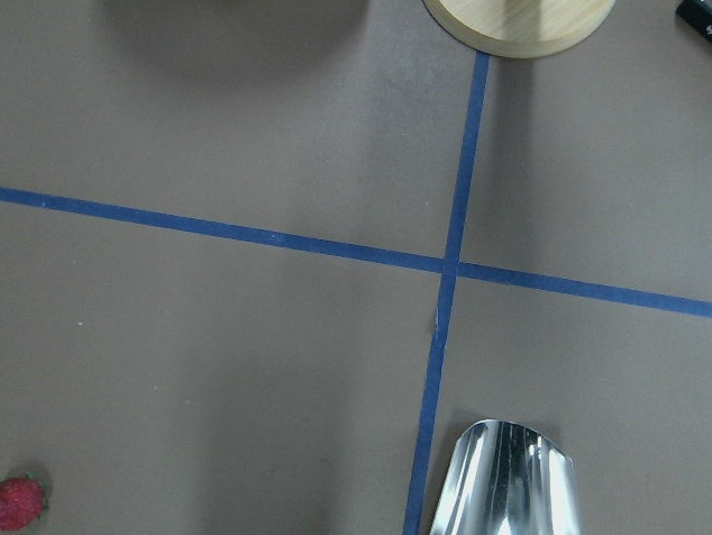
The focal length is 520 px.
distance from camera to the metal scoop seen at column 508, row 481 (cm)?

31.8 cm.

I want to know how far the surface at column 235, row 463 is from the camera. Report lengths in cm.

33.8 cm.

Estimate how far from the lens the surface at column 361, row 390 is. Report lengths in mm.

342 mm.

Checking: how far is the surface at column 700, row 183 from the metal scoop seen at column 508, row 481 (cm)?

23.9 cm.

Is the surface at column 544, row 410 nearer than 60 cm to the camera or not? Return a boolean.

True

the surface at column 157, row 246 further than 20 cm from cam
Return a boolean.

True

